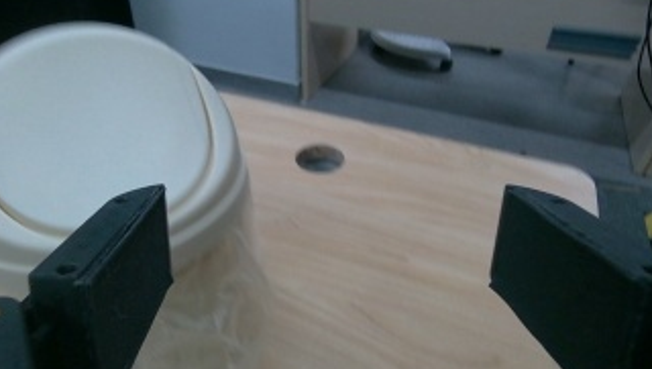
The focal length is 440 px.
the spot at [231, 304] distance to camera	8.0 inches.
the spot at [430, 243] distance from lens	14.1 inches.
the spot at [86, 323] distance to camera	2.4 inches.
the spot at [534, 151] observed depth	58.1 inches.
